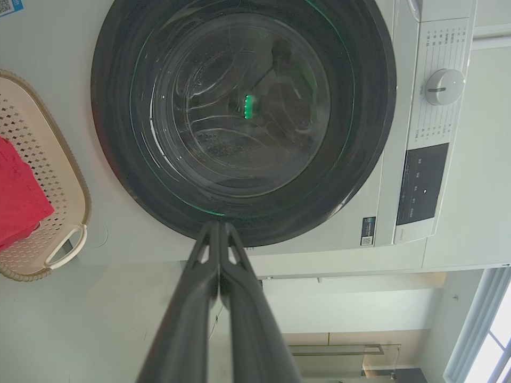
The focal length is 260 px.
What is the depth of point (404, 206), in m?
0.50
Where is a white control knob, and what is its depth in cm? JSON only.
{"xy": [445, 86], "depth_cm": 40.7}
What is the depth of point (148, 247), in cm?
56.5
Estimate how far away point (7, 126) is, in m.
0.39
